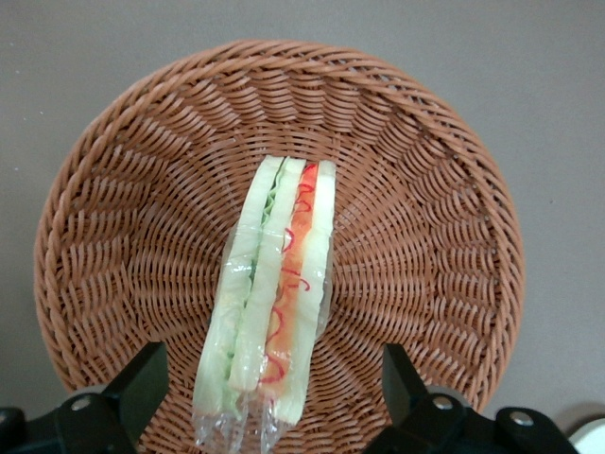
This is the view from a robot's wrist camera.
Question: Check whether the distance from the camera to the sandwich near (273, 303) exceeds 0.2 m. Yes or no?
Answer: no

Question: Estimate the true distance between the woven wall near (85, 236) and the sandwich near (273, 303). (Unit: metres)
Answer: I get 0.138 m.

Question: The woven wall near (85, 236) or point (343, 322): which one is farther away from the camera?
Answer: It's point (343, 322).

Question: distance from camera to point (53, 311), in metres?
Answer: 0.218 m from the camera.

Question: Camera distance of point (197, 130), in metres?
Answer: I'd say 0.235 m.

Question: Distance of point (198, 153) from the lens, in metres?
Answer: Depth: 0.246 m.

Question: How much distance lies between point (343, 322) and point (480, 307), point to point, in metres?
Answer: roughly 0.093 m

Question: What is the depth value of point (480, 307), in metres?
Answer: It's roughly 0.232 m from the lens.

